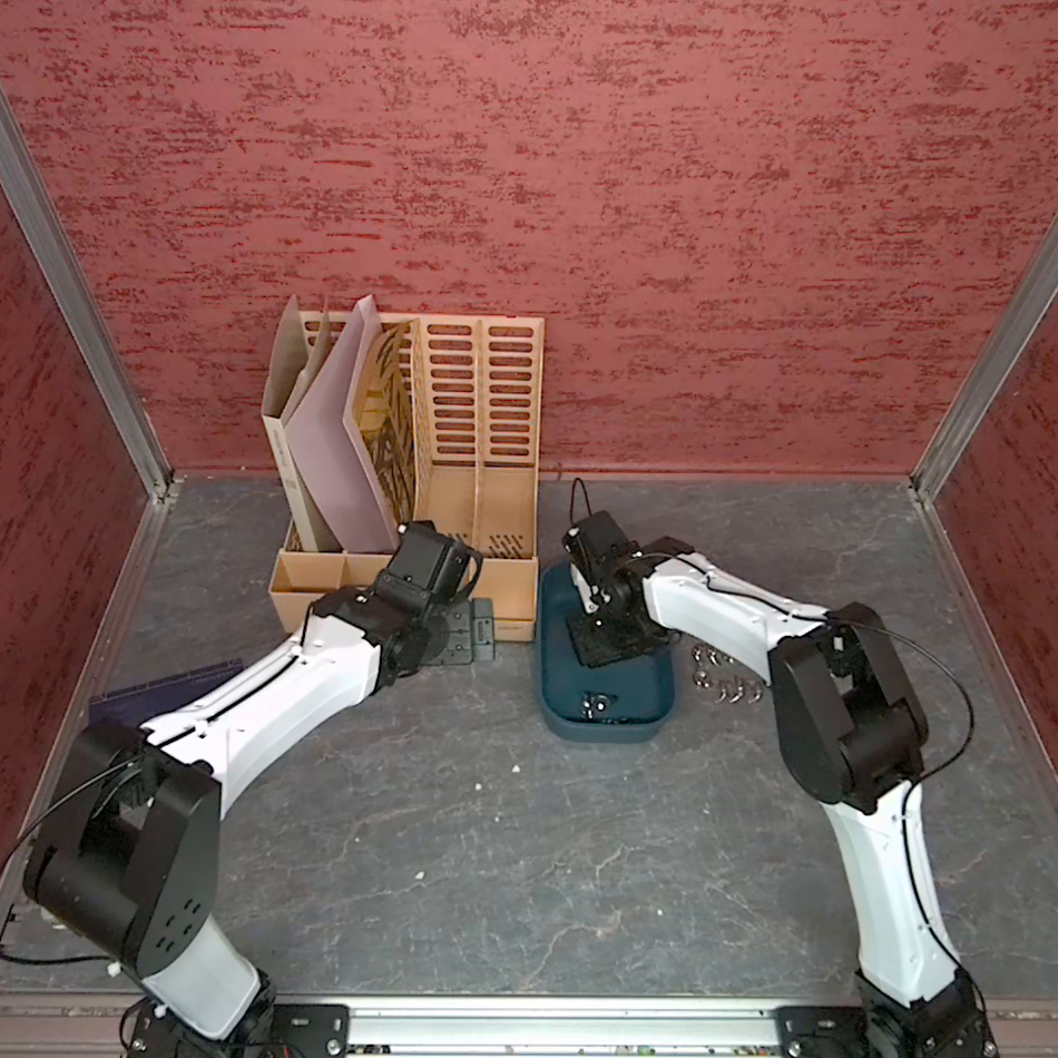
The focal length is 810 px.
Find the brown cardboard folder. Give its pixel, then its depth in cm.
(294, 353), 98.5 cm
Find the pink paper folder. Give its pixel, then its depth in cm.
(349, 493), 102.4 cm
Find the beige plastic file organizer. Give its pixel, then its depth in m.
(448, 412), 1.174 m
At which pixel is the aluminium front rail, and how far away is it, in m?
(399, 1047), 0.773 m
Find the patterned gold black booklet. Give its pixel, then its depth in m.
(387, 418), 1.029 m
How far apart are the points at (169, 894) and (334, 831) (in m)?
0.458
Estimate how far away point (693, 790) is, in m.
0.926
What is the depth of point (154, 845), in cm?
44.6
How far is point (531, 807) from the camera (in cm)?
90.9
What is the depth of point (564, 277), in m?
1.004
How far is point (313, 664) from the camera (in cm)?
57.3
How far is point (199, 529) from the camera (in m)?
1.173
